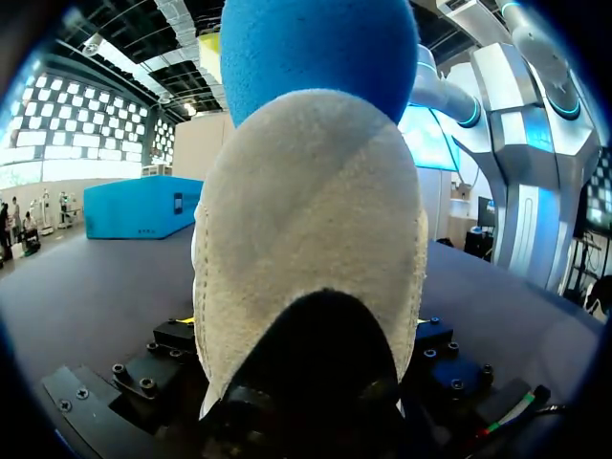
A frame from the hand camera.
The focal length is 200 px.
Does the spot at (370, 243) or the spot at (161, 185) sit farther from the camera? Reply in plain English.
The farther one is the spot at (161, 185).

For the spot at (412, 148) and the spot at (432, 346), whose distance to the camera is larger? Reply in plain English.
The spot at (412, 148) is farther.

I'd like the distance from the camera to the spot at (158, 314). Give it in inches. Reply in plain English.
Looks like 5.2 inches.

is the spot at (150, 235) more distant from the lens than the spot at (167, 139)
Nope.

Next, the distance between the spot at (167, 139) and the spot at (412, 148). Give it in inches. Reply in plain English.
~264.8 inches

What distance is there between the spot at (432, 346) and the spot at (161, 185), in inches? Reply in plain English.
Estimated: 19.5 inches.

